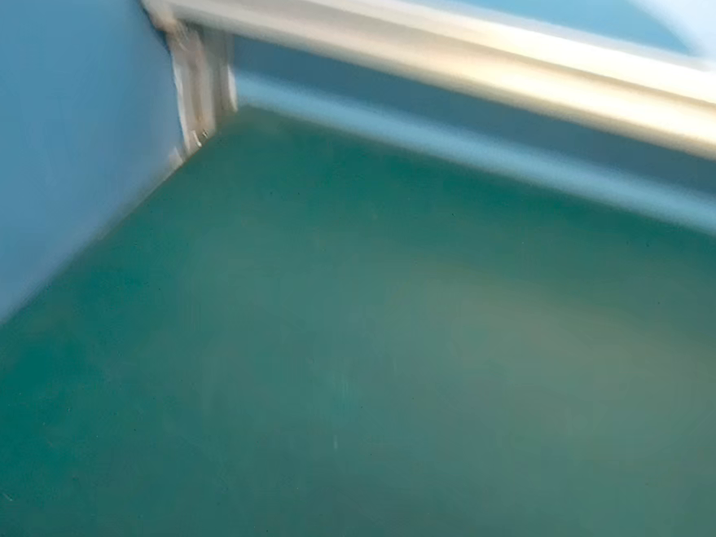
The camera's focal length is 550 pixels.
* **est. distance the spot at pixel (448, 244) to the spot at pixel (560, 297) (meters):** 0.07
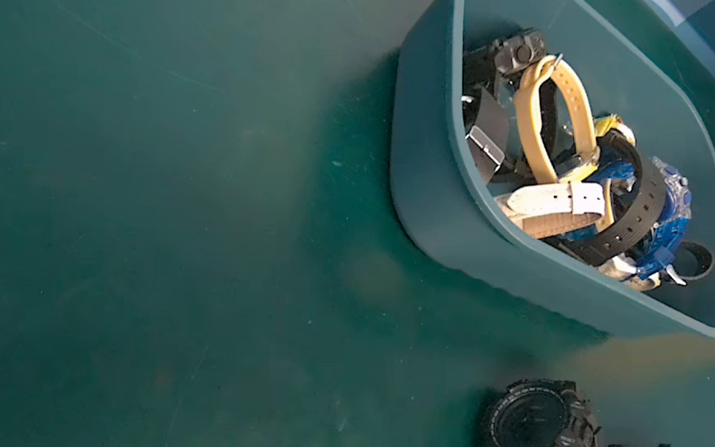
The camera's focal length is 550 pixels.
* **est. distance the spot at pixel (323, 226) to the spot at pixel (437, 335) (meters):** 0.08
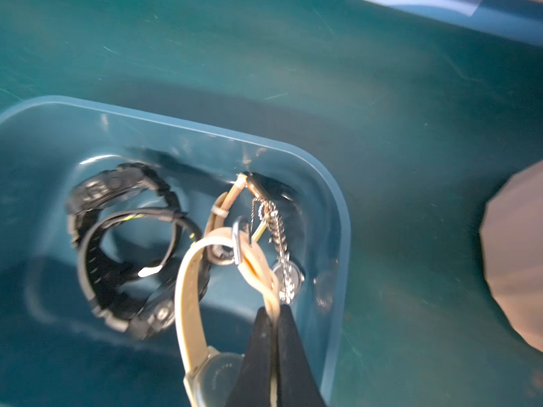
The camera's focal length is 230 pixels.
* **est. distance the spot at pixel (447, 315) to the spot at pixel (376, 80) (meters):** 0.21
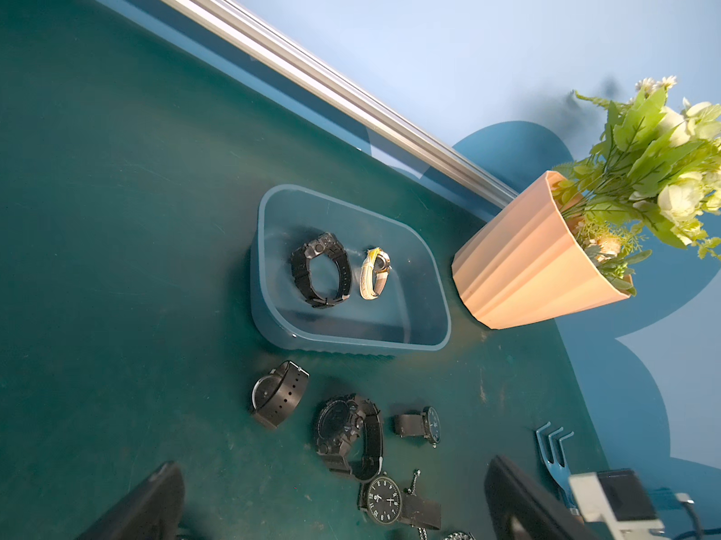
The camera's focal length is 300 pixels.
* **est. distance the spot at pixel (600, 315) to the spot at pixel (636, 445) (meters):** 0.23
